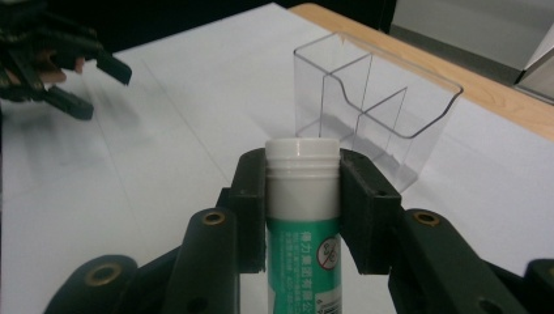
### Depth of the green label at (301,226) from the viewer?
Roughly 0.087 m.

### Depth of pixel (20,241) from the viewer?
Roughly 0.253 m.

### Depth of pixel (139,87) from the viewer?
Roughly 0.409 m.

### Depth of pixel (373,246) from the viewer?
Roughly 0.075 m.

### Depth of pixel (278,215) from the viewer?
Roughly 0.089 m.

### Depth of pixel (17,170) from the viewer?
Roughly 0.309 m.

